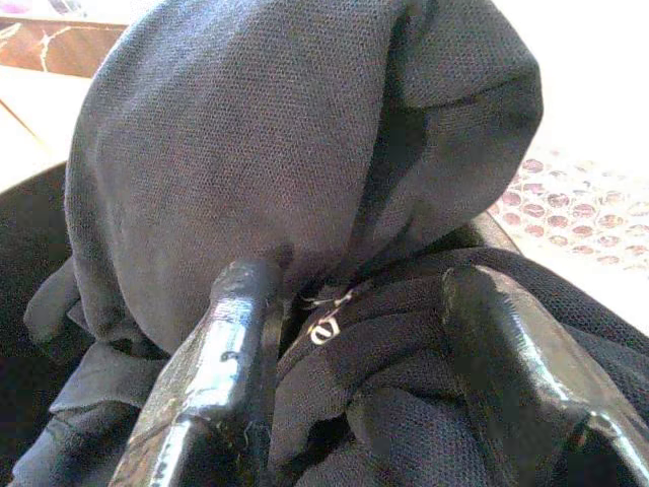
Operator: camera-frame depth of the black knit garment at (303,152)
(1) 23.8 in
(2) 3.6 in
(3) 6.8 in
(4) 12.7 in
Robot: 2
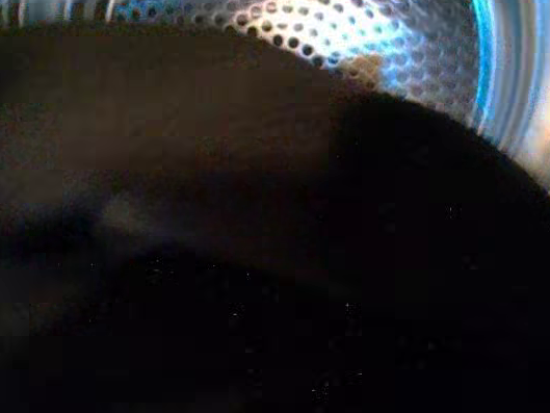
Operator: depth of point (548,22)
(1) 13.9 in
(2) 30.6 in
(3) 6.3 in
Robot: 1
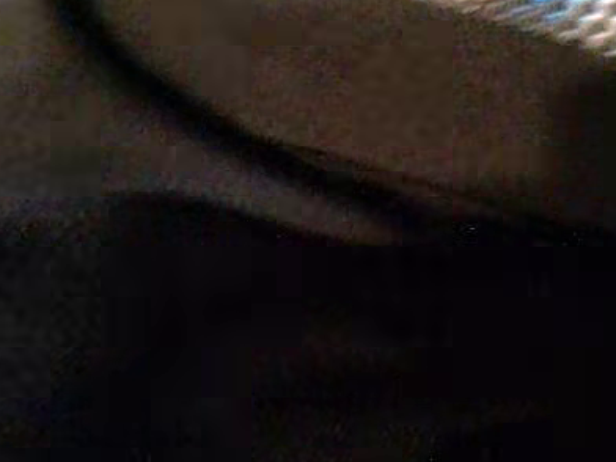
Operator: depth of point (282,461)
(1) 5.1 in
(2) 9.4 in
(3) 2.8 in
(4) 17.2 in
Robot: 3
